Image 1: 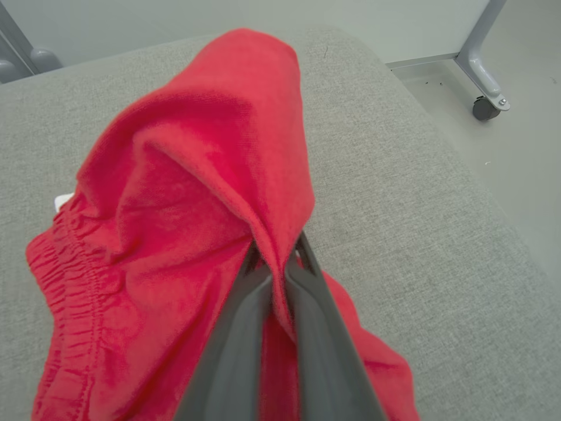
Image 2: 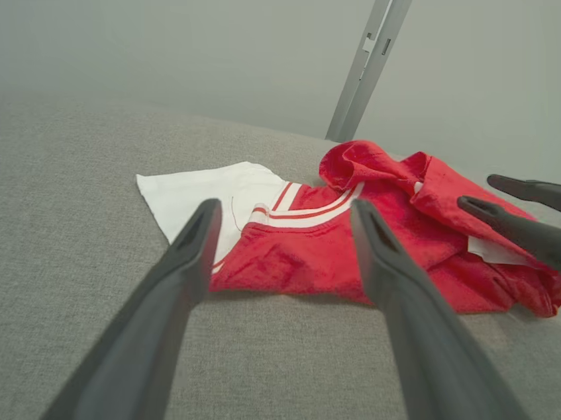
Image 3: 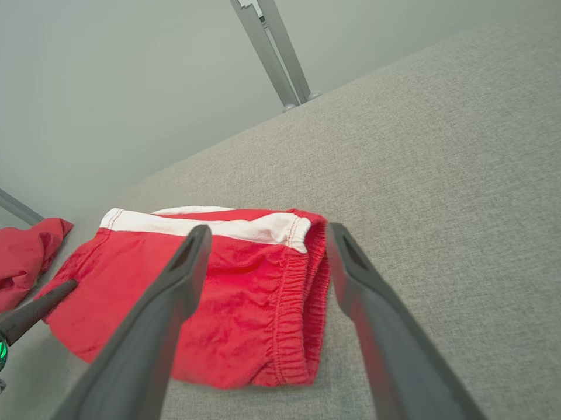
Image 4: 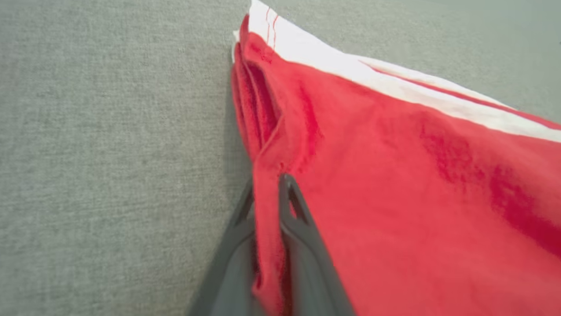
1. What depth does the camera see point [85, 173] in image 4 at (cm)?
10.6 cm
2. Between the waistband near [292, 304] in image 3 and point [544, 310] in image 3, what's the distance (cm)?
13.5 cm
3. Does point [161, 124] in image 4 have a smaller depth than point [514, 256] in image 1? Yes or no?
Yes
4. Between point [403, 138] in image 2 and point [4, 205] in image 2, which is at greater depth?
Point [403, 138] in image 2
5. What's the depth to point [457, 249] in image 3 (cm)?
19.4 cm
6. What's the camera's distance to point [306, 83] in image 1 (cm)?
26.8 cm
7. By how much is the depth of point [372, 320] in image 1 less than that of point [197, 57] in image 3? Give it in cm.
45.3 cm
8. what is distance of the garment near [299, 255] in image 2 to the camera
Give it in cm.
23.5 cm
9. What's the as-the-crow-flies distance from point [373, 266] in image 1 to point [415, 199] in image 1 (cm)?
6.2 cm
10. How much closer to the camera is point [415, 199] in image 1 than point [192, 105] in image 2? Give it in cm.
51.5 cm
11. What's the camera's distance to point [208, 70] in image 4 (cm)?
15.9 cm
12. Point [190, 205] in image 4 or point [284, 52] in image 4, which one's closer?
Point [190, 205] in image 4
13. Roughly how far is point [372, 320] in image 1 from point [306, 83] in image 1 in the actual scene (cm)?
20.8 cm
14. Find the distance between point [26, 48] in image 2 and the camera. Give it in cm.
61.0 cm
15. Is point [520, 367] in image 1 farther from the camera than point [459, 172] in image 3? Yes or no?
No
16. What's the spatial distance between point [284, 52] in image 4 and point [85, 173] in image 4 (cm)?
11.0 cm
